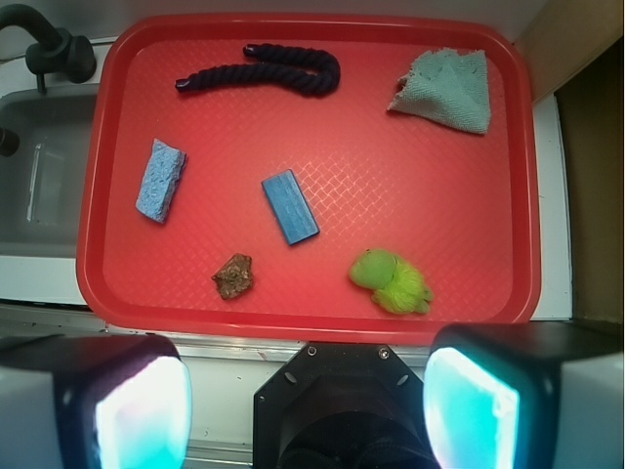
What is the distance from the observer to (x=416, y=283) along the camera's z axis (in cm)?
26.1

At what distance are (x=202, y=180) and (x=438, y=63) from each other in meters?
0.26

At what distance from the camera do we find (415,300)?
261 millimetres

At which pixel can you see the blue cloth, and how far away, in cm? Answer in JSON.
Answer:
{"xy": [447, 88], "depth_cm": 29.1}

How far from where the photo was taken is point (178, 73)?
0.32 meters

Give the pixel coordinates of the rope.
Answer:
(265, 74)

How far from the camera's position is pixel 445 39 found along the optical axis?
0.30 meters

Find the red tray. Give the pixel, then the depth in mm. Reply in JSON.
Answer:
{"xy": [322, 303], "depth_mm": 289}

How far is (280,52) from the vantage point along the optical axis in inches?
11.89

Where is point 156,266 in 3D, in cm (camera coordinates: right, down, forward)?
(-13.2, 2.5, 30.0)

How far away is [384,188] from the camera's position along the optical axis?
296 millimetres

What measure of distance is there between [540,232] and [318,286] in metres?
0.20

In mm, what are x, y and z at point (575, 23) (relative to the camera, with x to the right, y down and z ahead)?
(223, -172, 221)

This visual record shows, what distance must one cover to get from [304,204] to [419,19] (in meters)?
0.21

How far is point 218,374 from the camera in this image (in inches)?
11.30

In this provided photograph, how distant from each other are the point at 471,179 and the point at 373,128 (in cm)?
10.2

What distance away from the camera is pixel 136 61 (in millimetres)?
321

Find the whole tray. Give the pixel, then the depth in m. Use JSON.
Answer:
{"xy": [322, 165], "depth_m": 0.301}
